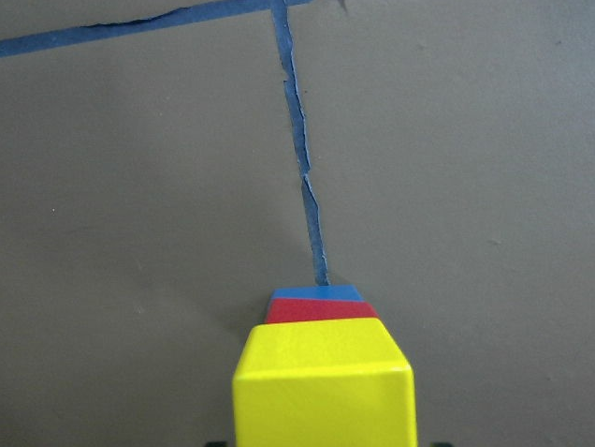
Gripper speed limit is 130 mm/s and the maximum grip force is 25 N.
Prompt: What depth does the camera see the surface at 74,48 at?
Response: 26.1 cm.

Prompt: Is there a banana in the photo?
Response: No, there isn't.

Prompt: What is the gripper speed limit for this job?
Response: 130 mm/s

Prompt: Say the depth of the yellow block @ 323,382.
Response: 13.0 cm.

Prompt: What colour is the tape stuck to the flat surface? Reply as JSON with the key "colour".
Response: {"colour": "blue"}

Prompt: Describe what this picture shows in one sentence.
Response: A close view from above shows a yellow block in front of red and blue ones on a grey surface marked with strips of tape.

